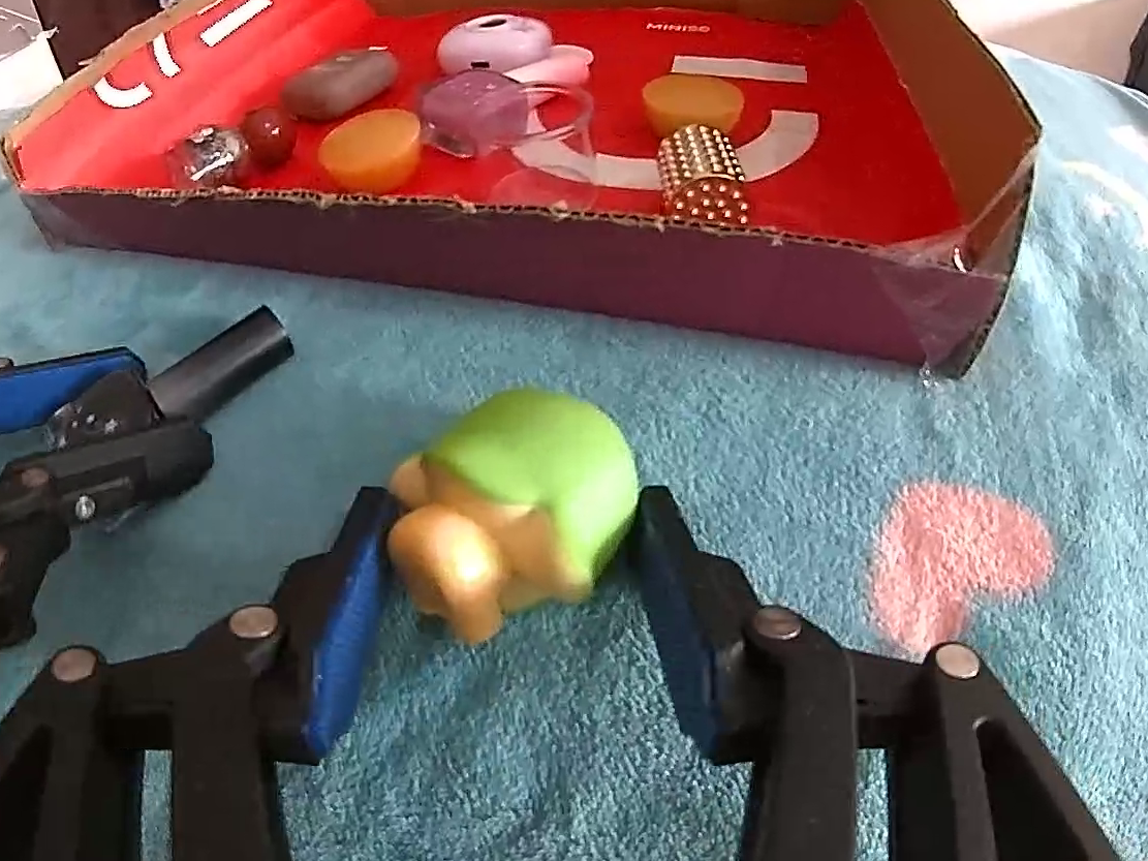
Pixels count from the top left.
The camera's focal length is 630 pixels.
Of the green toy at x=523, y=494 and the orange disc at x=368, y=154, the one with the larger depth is the orange disc.
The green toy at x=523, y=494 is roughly 4.5 centimetres across.
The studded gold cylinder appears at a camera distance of 16.1 centimetres.
